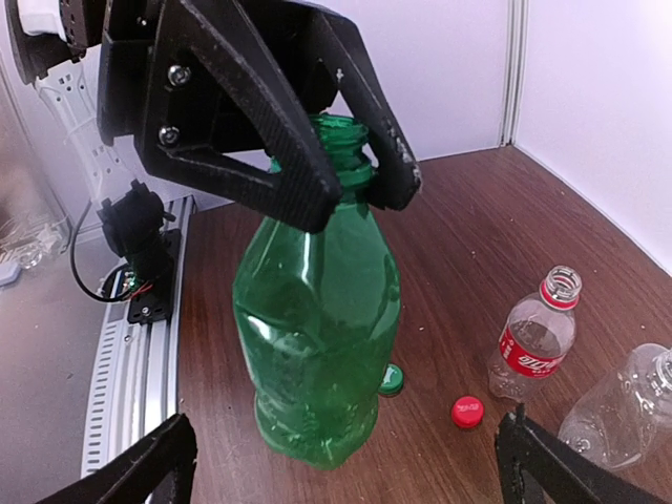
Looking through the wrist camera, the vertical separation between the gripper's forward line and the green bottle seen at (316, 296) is 3.3 centimetres up.
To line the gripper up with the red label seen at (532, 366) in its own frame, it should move 15.5 centimetres right and 10.1 centimetres down.
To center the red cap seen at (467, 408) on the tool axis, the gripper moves 11.7 centimetres right and 17.0 centimetres down.
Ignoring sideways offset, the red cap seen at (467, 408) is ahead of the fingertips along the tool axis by 15.2 centimetres.
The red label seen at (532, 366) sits 22.6 centimetres from the gripper's fingertips.
